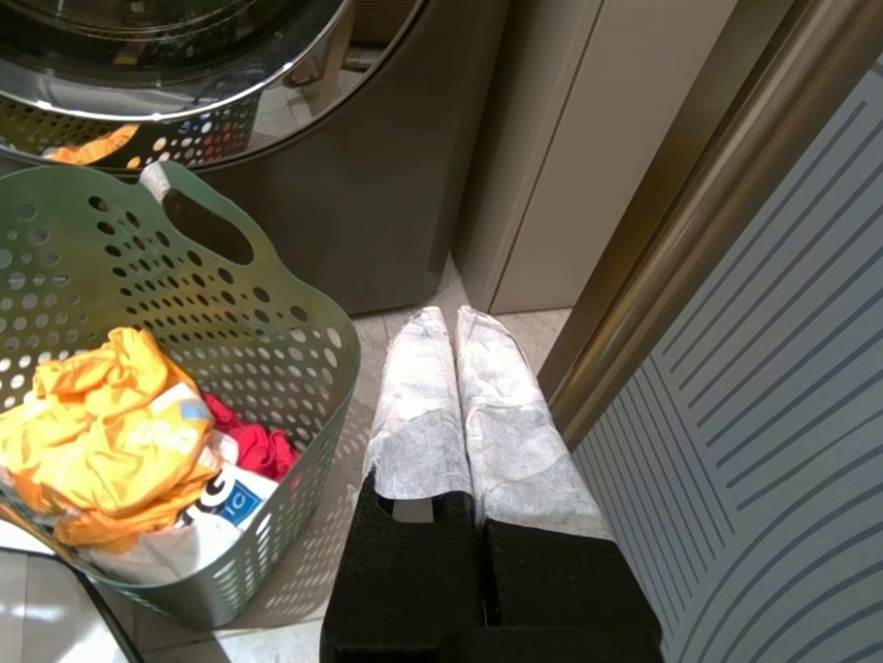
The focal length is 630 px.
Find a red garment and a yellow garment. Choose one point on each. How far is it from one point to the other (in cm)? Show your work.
Red garment: at (265, 449), depth ≈ 68.1 cm
Yellow garment: at (110, 467), depth ≈ 62.0 cm
Gap across the image ≈ 14.1 cm
Depth gap = 68.1 - 62.0 = 6.1 cm
Total distance = √(gap across the image² + depth gap²) = √(14.1² + 6.1²) = 15.4 cm
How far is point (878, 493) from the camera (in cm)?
23.1
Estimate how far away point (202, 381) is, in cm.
75.7
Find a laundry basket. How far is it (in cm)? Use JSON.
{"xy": [58, 260], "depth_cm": 64.6}
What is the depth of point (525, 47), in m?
0.636
